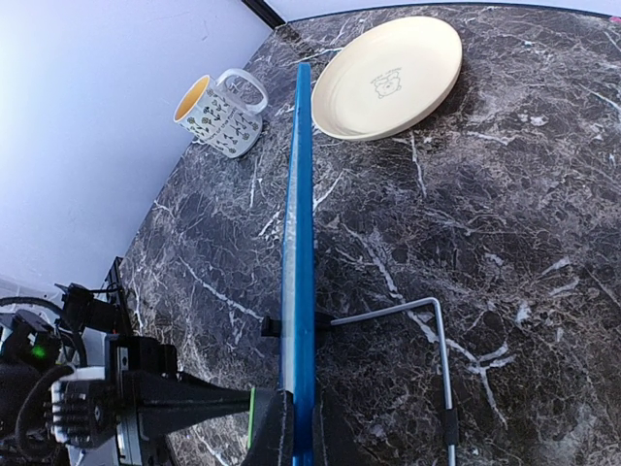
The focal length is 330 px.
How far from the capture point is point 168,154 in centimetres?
74.2

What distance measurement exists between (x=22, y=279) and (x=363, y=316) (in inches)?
32.06

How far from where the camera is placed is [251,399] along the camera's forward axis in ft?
0.650

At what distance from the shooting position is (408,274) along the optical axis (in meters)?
0.261

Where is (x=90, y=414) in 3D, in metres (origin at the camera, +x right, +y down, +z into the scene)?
(-0.101, 0.086, 0.120)

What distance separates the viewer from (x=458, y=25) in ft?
1.067

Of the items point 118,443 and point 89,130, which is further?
point 89,130

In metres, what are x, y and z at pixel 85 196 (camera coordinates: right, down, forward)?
(-0.503, -0.086, 0.659)

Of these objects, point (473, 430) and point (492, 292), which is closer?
point (473, 430)

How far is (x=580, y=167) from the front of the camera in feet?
0.623

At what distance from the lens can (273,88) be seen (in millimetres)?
553

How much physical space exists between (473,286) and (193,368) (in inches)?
13.61

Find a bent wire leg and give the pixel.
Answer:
(443, 351)

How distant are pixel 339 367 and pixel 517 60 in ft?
1.128

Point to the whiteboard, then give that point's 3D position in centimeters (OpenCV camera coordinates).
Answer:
(299, 223), at (-0.1, -0.3, 10.7)

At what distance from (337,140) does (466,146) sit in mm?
160

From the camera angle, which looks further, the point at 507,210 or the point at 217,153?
the point at 217,153

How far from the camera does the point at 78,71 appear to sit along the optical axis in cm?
54.2

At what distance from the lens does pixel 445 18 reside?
0.344 metres
